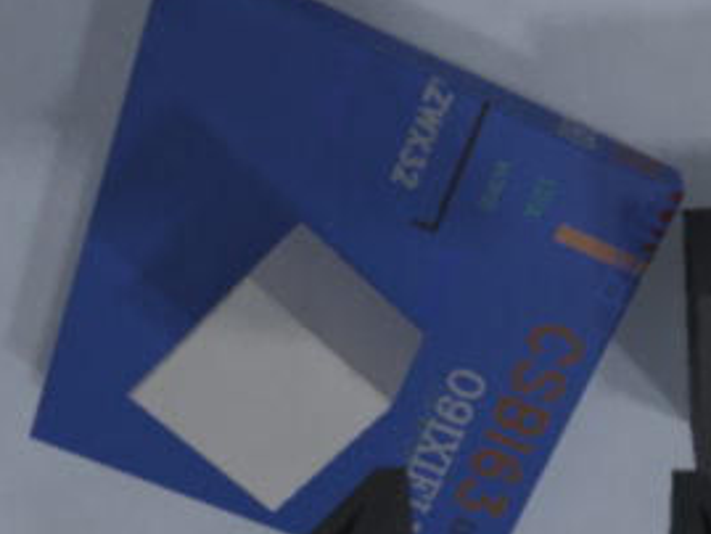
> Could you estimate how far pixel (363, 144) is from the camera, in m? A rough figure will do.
About 0.20 m from the camera.
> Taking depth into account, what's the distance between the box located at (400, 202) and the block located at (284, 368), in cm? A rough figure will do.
Somewhere around 4 cm.
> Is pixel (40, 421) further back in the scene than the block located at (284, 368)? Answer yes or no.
yes
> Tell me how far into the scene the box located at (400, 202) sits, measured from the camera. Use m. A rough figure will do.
It's roughly 0.21 m from the lens.
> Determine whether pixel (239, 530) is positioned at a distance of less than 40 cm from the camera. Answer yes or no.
yes
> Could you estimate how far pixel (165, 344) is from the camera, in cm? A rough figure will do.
I'd estimate 23 cm.
